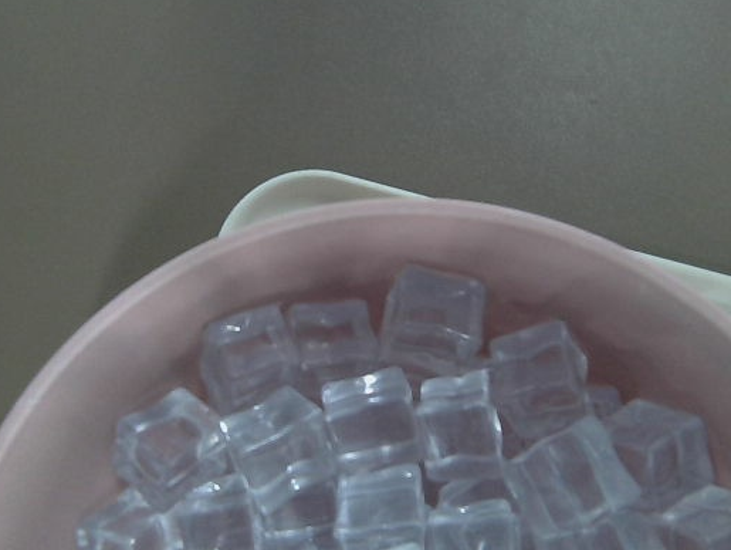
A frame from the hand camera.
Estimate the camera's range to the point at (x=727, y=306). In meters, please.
Around 0.233 meters.

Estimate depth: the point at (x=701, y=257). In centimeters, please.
About 23.9 centimeters.

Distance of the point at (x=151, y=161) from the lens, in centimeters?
Somewhere near 24.5 centimeters.

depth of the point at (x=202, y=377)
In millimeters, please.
Around 181 millimeters.

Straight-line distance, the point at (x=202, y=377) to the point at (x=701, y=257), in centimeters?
They're about 17.9 centimeters apart.

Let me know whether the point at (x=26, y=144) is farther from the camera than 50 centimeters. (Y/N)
N

